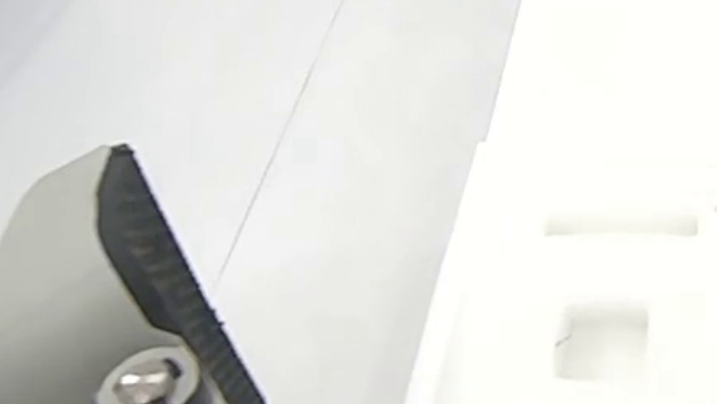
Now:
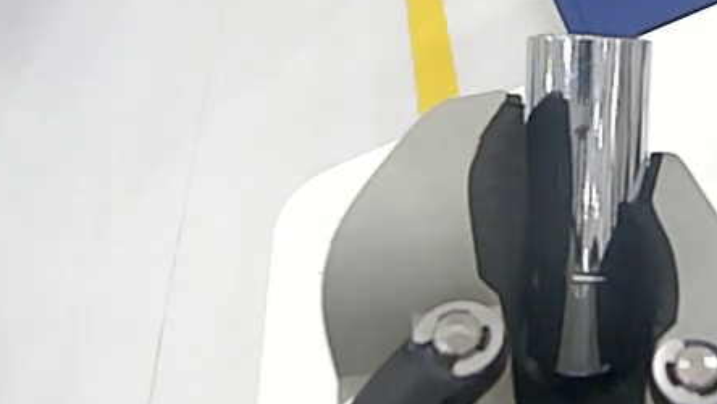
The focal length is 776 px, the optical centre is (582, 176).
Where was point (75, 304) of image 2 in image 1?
[237, 25]
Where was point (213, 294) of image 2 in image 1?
[365, 53]
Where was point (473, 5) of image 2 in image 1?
out of view
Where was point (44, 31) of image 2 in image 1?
out of view
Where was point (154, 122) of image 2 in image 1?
out of view
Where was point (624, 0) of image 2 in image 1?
out of view
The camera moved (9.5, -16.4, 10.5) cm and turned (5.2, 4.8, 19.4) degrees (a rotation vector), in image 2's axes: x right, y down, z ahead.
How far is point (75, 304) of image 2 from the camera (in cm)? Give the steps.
In image 1: (237, 25)
Lens distortion: too large to triangulate
Estimated depth ≈ 169.2 cm
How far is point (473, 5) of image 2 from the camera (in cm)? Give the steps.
In image 1: out of view, so can't triangulate
Estimated depth ≈ 191.2 cm
